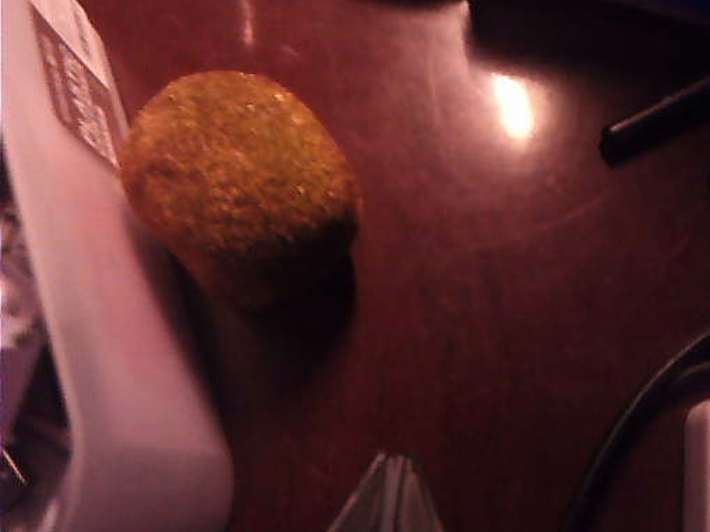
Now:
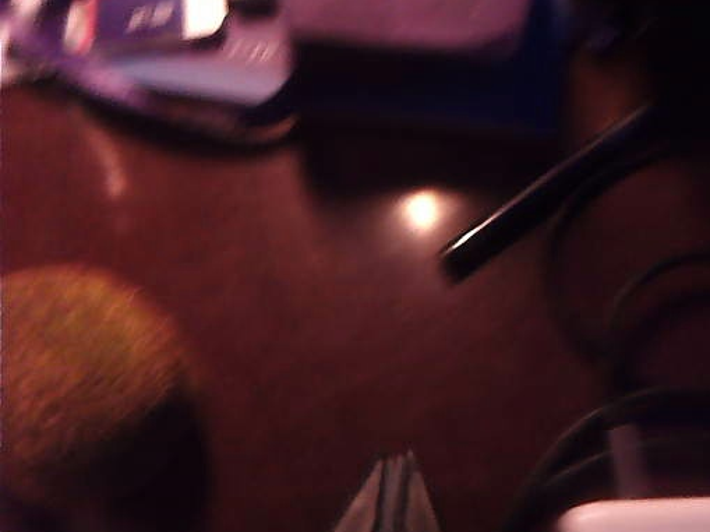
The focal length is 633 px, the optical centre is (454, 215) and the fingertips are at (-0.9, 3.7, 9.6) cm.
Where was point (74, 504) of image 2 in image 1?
[239, 300]
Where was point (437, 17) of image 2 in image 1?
out of view
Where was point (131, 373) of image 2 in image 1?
[314, 184]
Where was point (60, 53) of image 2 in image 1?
out of view
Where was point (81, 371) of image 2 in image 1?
[269, 172]
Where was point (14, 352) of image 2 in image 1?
[207, 142]
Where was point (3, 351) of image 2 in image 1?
[196, 139]
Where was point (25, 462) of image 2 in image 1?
[211, 245]
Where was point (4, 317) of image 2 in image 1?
[196, 109]
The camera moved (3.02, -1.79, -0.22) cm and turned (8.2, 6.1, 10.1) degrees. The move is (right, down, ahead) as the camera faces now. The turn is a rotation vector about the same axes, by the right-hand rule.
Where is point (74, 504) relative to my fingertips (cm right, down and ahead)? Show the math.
Match in image 1: (239, 300)
Lens distortion: small
Corrected for the turn = (239, 300) rotated by (-8.2, -6.1, -10.1) degrees = (180, 446)
Parallax in x = 180 - 74 = 106 px
Pixels from centre = 180 - 454 = -274 px
Depth = (focal length * move right - pixels from centre * move ahead) / parallax = (633 * 3.02 - (-274) * (-0.22)) / 106 = (1911.66 - 60.28) / 106 = 1851.38 / 106 = 17.5 cm
Right of the camera = (x - centre x) * depth / focal length = (74 - 454) * 17.5 / 633 = -10.5 cm
Down from the camera = (y - centre y) * depth / focal length = (504 - 215) * 17.5 / 633 = 8.0 cm
Offset = (right, down, depth) - fingertips = (-10.5, 8.0, 17.5) - (-0.9, 3.7, 9.6) = (-9.6, 4.3, 7.9) cm
If I closed now, would that point be between the fingertips? no
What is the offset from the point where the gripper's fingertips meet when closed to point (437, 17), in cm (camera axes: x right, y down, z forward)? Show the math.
Match in image 1: out of view, so can't triangulate
Depth by eye ~ 24.1 cm
Right of the camera = (x - centre x) * depth / focal length = (437 - 454) * 24.1 / 633 = -0.6 cm
Down from the camera = (y - centre y) * depth / focal length = (17 - 215) * 24.1 / 633 = -7.5 cm
Offset = (right, down, depth) - fingertips = (-0.6, -7.5, 24.1) - (-0.9, 3.7, 9.6) = (0.3, -11.2, 14.5) cm
If I closed now, would that point be between the fingertips? no
